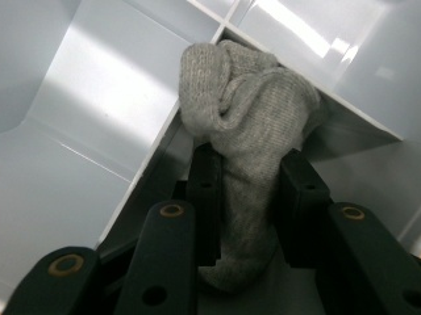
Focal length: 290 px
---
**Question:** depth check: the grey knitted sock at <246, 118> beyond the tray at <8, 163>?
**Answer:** No.

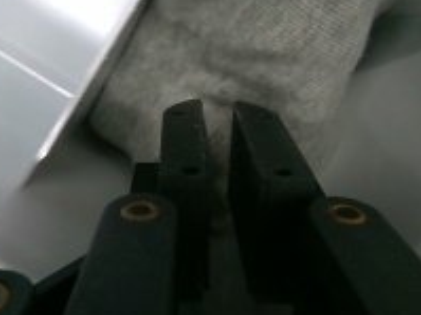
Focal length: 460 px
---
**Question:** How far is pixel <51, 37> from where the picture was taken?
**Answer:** 0.131 m.

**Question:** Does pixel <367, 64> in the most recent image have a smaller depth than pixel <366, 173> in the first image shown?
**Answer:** No.

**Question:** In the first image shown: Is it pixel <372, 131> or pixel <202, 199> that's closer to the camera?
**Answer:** Pixel <202, 199>.

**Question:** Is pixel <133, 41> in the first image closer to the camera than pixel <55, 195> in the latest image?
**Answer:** No.

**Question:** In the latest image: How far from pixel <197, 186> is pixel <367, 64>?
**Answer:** 0.071 m.

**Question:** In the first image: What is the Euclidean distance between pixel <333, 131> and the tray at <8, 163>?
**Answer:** 0.123 m.

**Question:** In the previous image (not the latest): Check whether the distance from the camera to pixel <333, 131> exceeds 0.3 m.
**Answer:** No.

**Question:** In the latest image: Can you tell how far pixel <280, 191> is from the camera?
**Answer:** 0.071 m.

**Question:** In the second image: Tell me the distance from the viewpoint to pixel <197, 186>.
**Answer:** 0.071 m.

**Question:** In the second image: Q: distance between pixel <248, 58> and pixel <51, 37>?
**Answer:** 0.071 m.

